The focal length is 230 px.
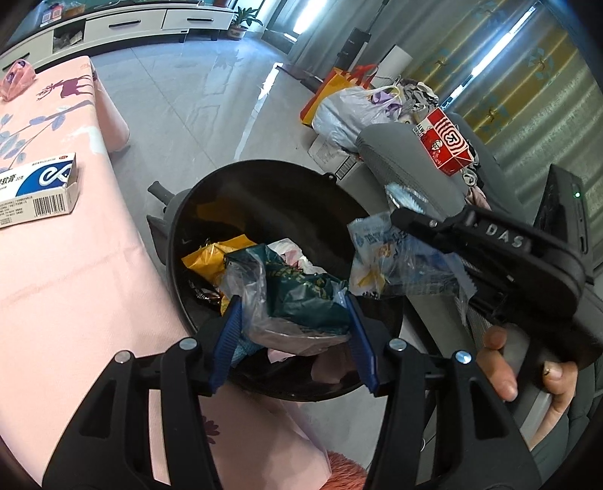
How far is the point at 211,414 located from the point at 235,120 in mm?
1046

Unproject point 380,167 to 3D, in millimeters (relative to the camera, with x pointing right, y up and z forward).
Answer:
(230, 197, 556)

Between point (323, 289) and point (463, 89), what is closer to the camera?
point (323, 289)

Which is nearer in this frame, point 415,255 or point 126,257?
point 126,257

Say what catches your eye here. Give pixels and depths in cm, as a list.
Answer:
- crumpled dark green wrapper [302, 298]: 10.2 cm
- black trash bin [264, 181]: 23.5 cm
- stuffed plastic bag [351, 109]: 74.2 cm
- red carton [445, 143]: 54.8 cm

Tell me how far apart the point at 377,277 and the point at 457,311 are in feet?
2.037

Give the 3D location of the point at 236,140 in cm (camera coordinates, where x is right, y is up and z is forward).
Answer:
(-22.3, 40.9, 84.4)

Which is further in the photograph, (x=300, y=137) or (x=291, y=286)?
(x=300, y=137)

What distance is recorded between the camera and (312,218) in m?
0.285

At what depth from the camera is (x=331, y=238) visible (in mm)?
292

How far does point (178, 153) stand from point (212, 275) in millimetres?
649

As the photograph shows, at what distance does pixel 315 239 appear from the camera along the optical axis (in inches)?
11.88

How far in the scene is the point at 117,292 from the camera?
0.116 meters

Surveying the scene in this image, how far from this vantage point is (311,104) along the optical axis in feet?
3.487

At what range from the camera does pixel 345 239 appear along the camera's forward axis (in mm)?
282

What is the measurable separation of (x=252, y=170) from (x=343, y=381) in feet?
0.674

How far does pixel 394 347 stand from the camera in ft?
0.230

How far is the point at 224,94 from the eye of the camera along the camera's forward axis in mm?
977
